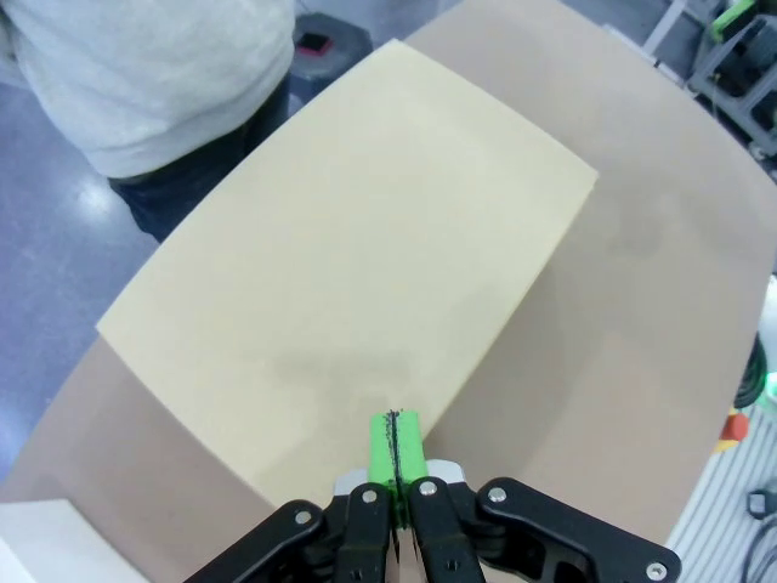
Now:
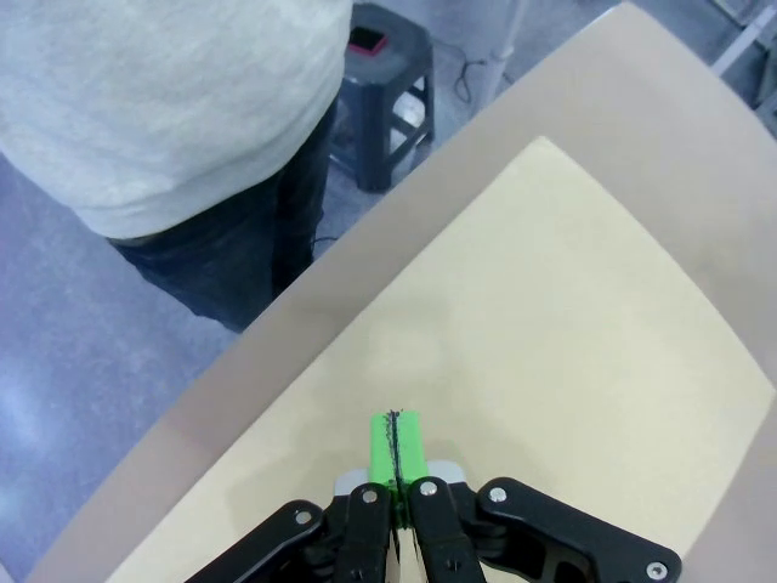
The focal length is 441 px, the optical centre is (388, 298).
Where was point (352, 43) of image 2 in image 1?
[302, 45]
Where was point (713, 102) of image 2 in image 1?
[580, 38]
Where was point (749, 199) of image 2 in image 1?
[615, 101]
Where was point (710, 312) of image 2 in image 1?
[522, 123]
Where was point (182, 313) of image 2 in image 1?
hidden
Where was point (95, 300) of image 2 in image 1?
[85, 298]
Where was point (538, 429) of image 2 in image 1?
[392, 178]
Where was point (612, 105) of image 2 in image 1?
[484, 45]
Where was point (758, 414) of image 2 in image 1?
[584, 189]
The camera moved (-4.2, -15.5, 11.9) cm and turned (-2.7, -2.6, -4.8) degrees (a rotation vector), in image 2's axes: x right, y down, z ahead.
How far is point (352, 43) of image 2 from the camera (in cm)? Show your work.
In image 1: (302, 45)
Lens distortion: too large to triangulate
Depth by eye: about 91.4 cm
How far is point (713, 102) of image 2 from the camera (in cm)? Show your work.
In image 1: (580, 38)
Lens distortion: too large to triangulate
Depth by eye: about 38.3 cm
